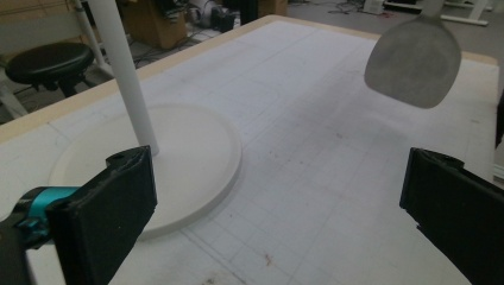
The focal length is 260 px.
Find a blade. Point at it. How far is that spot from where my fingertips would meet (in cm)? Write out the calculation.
Where the fingertips would meet: pixel (274, 159), depth ~ 11.4 cm
Blade: pixel (414, 63), depth ~ 27.9 cm
Ahead = object depth - fingertip depth = 27.9 - 11.4 = 16.5 cm
Right of the fingertips ~ 16.7 cm
Down from the fingertips ~ -9.4 cm
Straight-line distance = sqrt(ahead**2 + right**2 + down**2) = sqrt(16.5**2 + 16.7**2 + (-9.4)**2) = 25.3 cm
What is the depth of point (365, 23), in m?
2.620
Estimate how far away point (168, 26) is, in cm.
204.5
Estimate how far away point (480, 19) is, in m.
2.738
